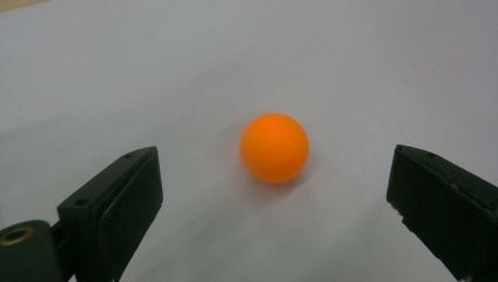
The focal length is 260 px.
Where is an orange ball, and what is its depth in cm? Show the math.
Position in the image: (274, 149)
Endpoints: (274, 113), (274, 182)
Size in the image = 182 - 113 = 69 px
Real size ≈ 3.8 cm
Depth = focal length · real size / size in the image = 260 · 3.8 / 69 = 14.3 cm
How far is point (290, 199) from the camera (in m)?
0.156
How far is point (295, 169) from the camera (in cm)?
13.9
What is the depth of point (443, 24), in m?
0.267
